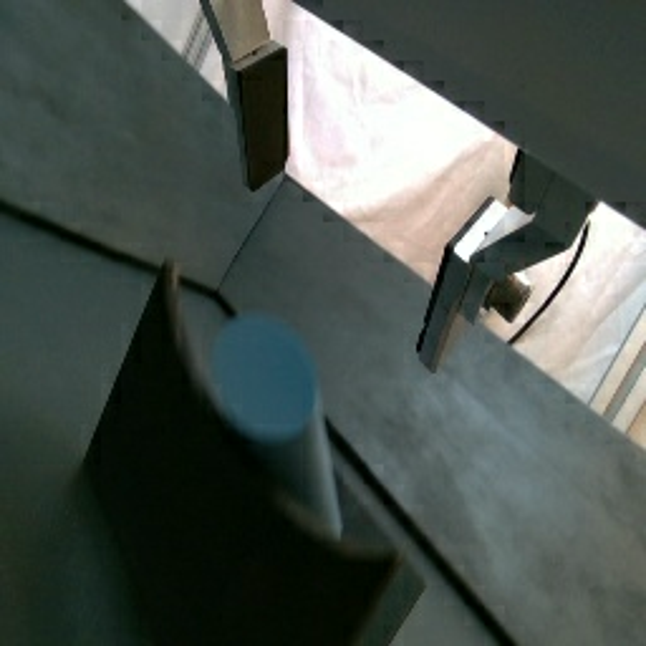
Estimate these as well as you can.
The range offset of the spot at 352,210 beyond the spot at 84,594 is 50.7 cm.
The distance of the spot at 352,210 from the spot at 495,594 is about 45.8 cm.
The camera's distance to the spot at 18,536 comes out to 12.9 cm.
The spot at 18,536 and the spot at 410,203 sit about 54.6 cm from each other.
